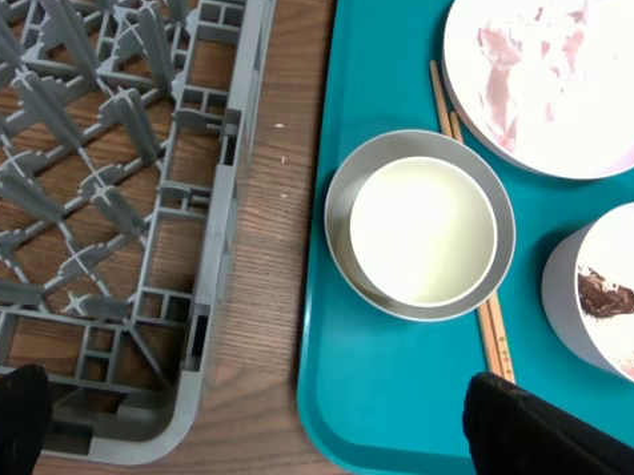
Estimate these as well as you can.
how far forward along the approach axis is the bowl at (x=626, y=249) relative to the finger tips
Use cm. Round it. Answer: About 20 cm, forward only.
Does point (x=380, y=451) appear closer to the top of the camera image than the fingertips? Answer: No.
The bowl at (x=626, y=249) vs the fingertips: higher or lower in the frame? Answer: The bowl at (x=626, y=249) is higher in the frame.
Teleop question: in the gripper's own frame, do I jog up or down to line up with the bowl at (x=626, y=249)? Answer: To aim directly at the bowl at (x=626, y=249), the end effector must shift, in its own frame, down.
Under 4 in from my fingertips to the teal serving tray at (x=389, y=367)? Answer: No
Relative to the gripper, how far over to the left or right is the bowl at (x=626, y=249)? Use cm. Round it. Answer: 26 cm right to line up with the bowl at (x=626, y=249).
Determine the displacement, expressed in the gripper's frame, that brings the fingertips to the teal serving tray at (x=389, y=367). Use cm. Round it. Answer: Measured from the fingertips in the gripper frame, the teal serving tray at (x=389, y=367) lies 9 cm right, 14 cm down and 15 cm forward.
